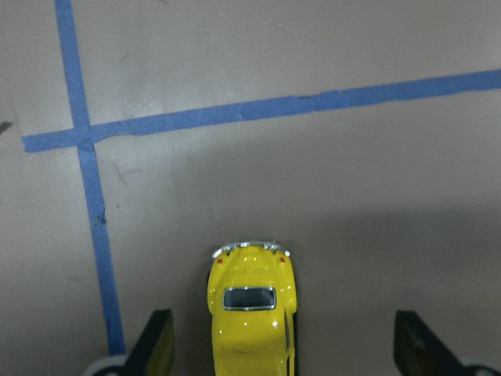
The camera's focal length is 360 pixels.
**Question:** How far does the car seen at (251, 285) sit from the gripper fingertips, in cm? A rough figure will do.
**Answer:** 3

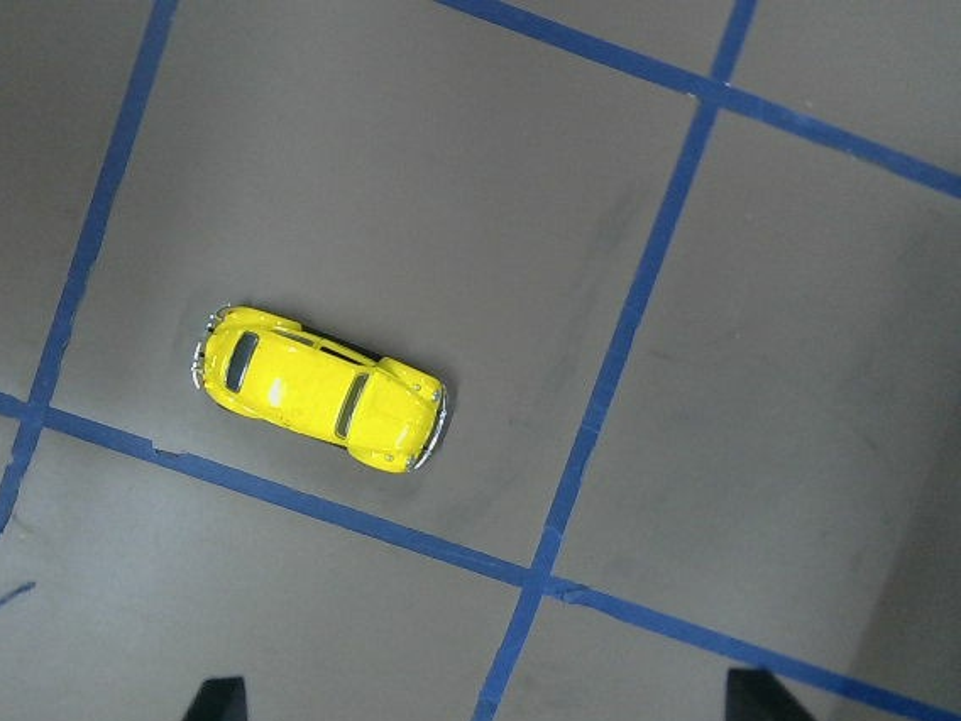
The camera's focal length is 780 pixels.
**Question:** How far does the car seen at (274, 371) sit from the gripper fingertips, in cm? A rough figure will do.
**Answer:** 20

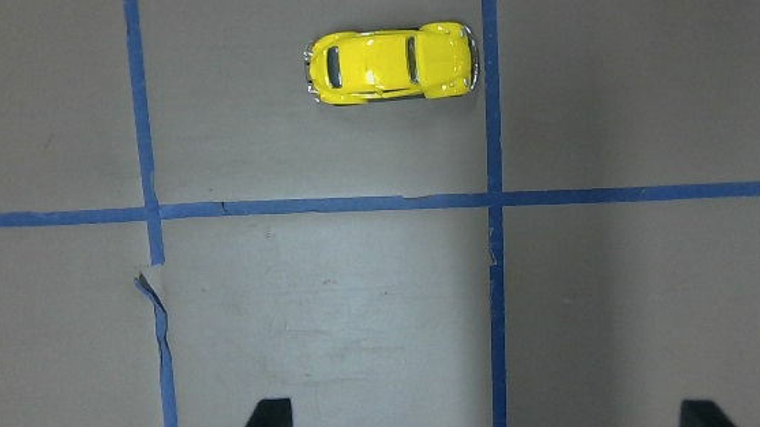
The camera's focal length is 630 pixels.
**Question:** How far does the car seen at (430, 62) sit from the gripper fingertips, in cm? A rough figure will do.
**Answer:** 28

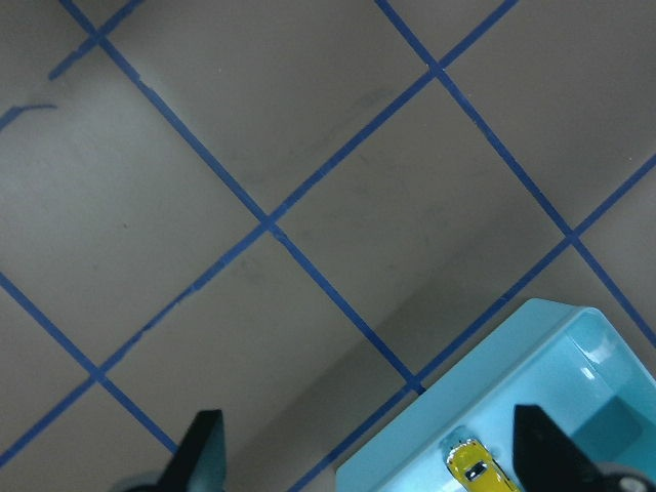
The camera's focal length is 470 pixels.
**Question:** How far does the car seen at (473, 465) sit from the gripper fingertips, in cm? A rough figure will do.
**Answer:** 42

